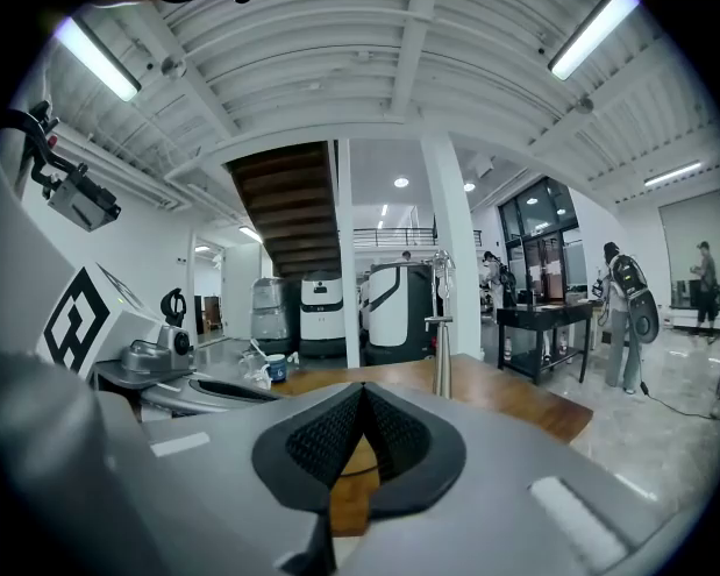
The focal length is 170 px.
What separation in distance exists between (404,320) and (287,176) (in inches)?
80.87

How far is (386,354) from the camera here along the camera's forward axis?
1.548 meters

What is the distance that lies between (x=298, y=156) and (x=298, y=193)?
18.71 inches

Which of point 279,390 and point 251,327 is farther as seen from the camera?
point 251,327

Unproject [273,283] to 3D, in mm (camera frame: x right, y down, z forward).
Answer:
(-1126, -64, 2173)

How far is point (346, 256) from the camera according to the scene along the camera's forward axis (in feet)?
4.613

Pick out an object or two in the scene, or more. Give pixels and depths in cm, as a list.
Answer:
- lamp stem (441, 342): 31.3 cm

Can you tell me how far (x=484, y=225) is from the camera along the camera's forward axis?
5981mm

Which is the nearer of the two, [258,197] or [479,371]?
[479,371]

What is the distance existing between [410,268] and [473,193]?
21.693 feet

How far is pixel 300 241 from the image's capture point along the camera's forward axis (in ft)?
8.394

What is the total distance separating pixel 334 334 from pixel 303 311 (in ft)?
1.505

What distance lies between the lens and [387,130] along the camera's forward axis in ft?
4.239

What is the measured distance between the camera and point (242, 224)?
292.8 centimetres

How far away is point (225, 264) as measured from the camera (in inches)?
123.64

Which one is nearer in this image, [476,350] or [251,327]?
[476,350]

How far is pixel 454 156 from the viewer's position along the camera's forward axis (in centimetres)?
119.0

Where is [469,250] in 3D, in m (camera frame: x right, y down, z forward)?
(0.806, -0.280, 1.157)
